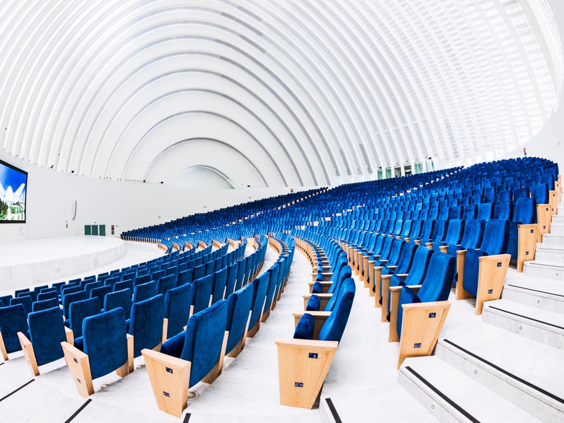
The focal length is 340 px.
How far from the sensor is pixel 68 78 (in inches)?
569

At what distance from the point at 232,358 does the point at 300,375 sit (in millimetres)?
892

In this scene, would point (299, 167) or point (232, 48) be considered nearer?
point (232, 48)

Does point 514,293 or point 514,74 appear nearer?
point 514,293

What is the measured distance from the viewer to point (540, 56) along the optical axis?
12077 mm

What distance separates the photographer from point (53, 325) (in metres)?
2.40

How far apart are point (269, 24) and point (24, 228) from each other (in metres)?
16.1

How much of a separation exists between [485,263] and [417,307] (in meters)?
0.74

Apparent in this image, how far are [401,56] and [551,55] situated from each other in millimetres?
6516

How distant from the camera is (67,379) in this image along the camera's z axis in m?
2.19

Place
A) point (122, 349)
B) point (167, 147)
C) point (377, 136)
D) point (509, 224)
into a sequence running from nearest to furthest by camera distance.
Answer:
1. point (122, 349)
2. point (509, 224)
3. point (377, 136)
4. point (167, 147)

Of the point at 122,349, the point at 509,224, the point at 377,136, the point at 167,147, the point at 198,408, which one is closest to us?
the point at 198,408

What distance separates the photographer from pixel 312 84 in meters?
21.9

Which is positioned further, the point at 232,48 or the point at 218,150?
the point at 218,150

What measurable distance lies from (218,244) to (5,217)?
21.0ft

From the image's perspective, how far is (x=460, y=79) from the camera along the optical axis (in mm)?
15342

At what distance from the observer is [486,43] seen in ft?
43.9

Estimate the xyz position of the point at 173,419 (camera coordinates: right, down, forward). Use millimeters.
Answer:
(-498, 952, 1531)

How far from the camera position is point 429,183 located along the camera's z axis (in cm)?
1162

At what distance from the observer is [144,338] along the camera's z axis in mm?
2271

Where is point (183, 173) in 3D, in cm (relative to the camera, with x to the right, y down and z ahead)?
(-789, -300, 2672)

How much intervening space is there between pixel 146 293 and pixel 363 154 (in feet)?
69.7

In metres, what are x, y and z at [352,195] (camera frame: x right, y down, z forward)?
(2.89, -0.68, 14.11)
